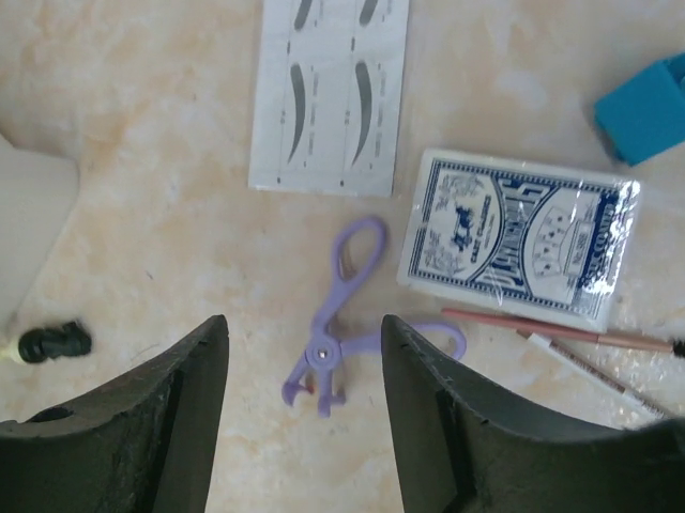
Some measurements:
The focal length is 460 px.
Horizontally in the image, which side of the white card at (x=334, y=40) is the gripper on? left
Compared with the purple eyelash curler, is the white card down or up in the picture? up
